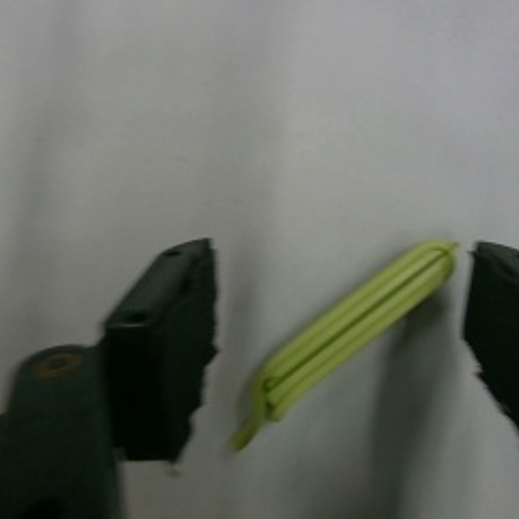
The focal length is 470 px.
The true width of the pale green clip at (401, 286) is 1 cm.
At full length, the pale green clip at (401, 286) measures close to 6 cm.
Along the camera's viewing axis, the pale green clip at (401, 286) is 11 cm out.
